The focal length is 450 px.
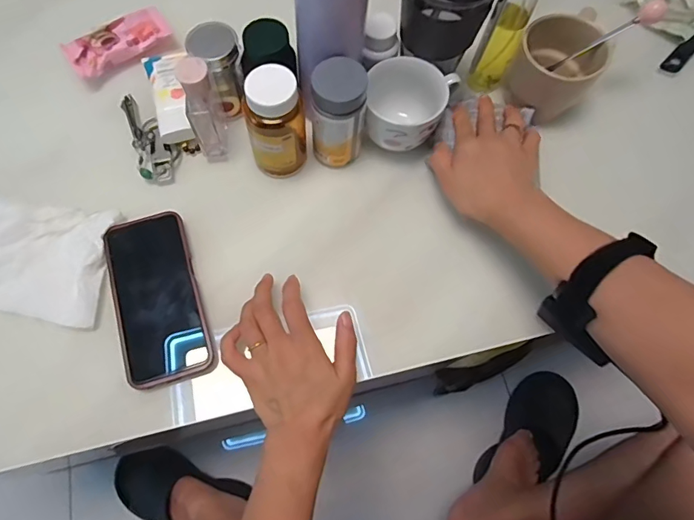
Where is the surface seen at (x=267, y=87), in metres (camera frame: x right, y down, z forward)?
(-0.071, -0.150, 0.392)

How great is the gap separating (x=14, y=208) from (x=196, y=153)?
188mm

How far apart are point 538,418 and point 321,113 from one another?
24.51 inches

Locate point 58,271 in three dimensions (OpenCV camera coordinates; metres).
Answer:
(-0.287, 0.011, 0.431)

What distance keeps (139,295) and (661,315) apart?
1.368 ft

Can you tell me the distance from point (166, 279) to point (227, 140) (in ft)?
0.568

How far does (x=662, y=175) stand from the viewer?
0.574m

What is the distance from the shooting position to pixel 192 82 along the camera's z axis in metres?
0.394

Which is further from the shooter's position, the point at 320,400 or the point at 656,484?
the point at 656,484

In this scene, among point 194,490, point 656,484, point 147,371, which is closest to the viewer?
point 147,371

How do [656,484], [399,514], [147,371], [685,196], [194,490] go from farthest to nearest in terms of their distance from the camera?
1. [399,514]
2. [194,490]
3. [685,196]
4. [656,484]
5. [147,371]

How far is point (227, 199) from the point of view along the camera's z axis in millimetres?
504

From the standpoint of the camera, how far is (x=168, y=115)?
48.1 cm

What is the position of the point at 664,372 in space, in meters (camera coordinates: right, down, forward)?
(0.204, 0.073, 0.307)

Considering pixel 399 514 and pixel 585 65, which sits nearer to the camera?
pixel 585 65

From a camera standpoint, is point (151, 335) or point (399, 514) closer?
point (151, 335)

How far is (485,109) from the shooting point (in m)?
0.501

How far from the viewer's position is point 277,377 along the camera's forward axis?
1.253ft

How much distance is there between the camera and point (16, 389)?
521mm

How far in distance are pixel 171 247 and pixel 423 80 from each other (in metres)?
0.301

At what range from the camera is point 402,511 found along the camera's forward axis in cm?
77.2

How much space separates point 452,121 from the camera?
486 millimetres

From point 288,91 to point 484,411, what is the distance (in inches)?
27.42
